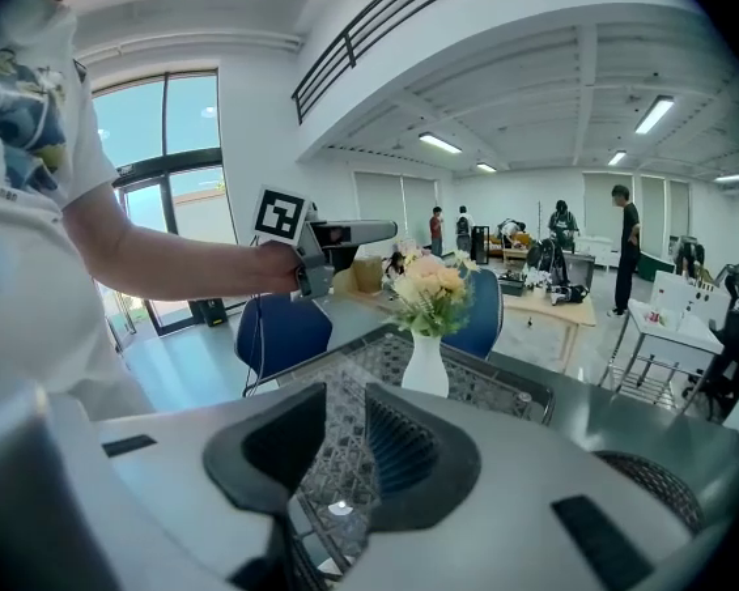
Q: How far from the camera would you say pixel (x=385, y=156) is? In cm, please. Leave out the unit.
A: 408.9
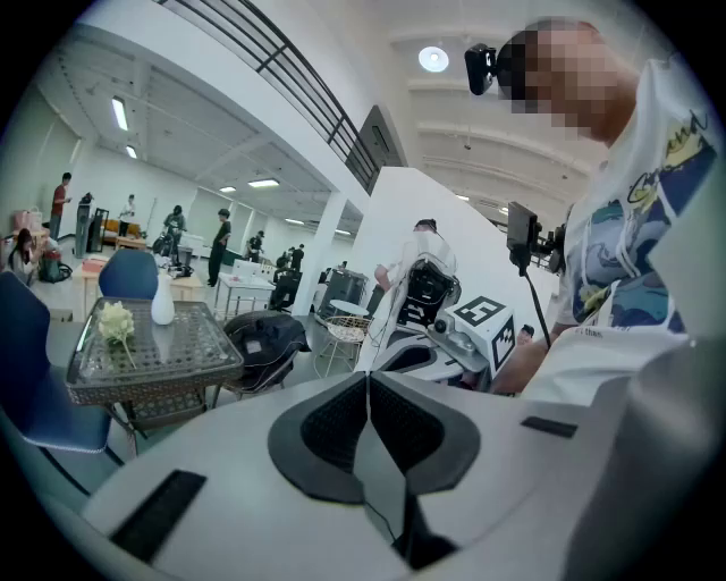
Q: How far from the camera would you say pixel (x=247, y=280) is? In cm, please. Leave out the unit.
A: 212.6
